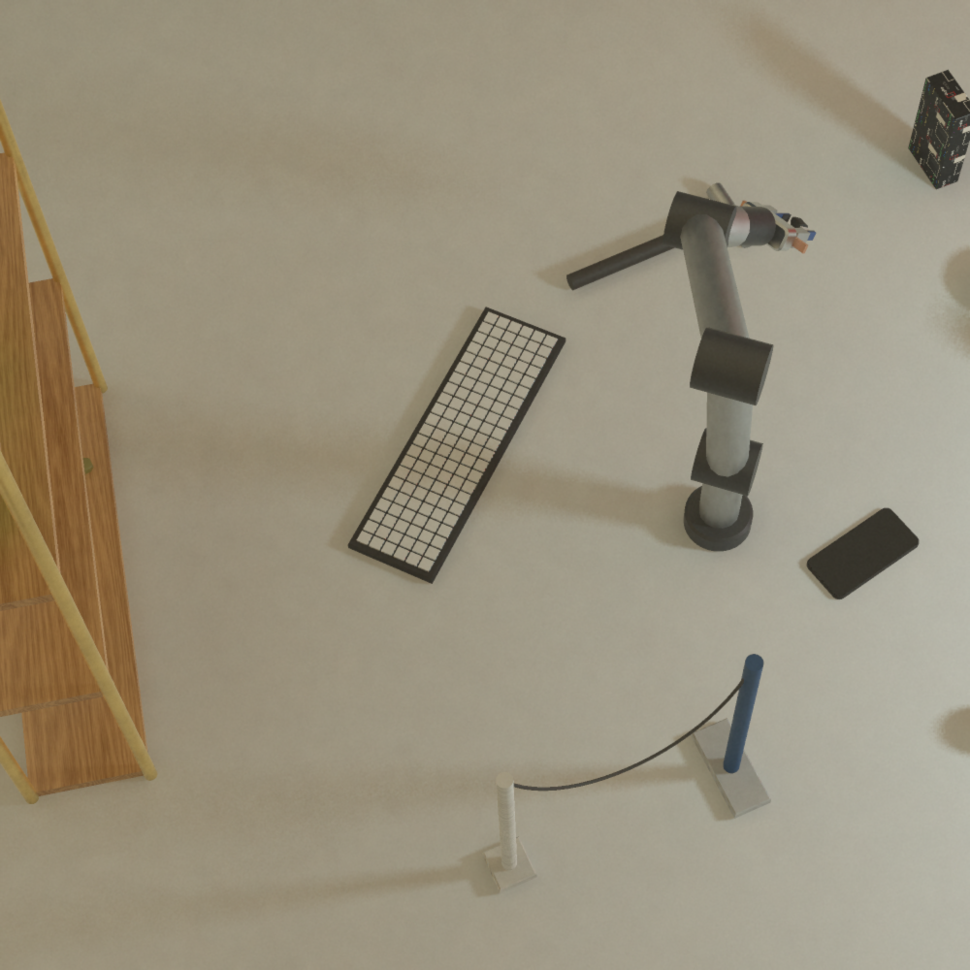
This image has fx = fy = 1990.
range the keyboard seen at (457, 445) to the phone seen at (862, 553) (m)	0.58
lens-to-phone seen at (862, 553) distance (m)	2.72
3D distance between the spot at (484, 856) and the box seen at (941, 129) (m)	1.27
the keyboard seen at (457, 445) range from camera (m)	2.80
